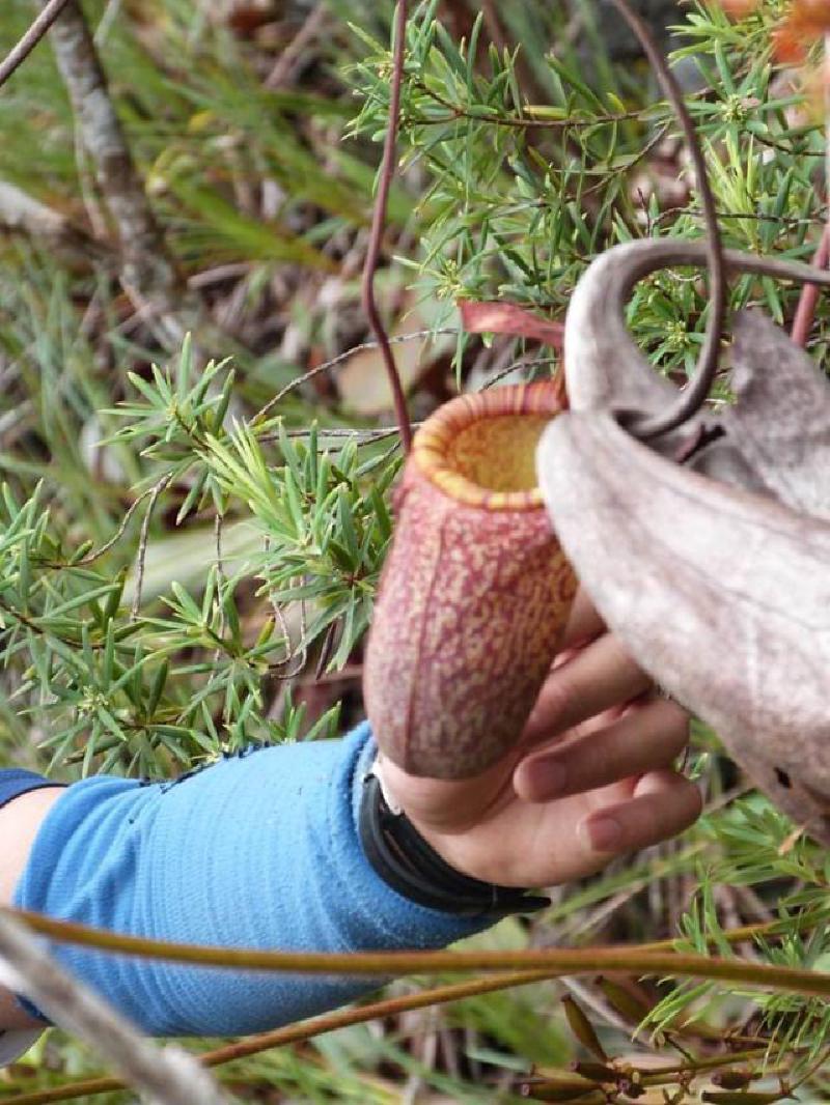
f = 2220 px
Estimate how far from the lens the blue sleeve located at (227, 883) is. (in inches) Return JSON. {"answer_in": 31}
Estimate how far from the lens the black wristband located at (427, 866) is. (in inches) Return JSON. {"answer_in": 28}
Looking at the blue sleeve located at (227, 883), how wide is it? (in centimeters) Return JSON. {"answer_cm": 10}
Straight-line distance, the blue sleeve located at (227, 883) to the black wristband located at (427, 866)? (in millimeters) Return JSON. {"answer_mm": 103}
